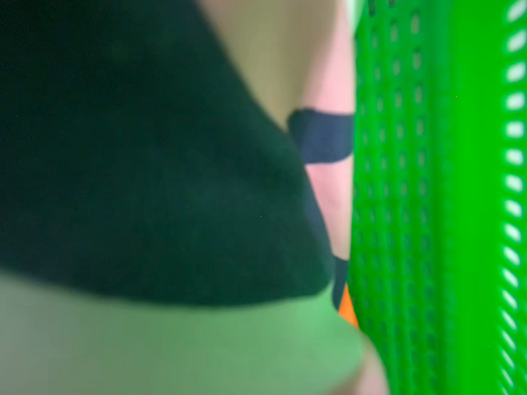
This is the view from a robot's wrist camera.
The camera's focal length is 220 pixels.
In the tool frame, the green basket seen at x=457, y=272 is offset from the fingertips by 3.6 inches right, 0.7 inches up and 0.4 inches forward.
